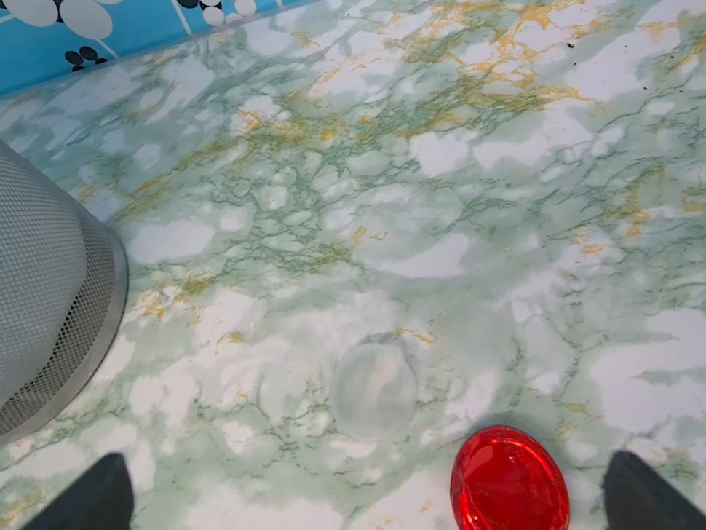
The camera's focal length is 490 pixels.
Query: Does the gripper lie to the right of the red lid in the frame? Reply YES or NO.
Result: NO
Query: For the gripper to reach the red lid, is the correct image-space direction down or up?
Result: down
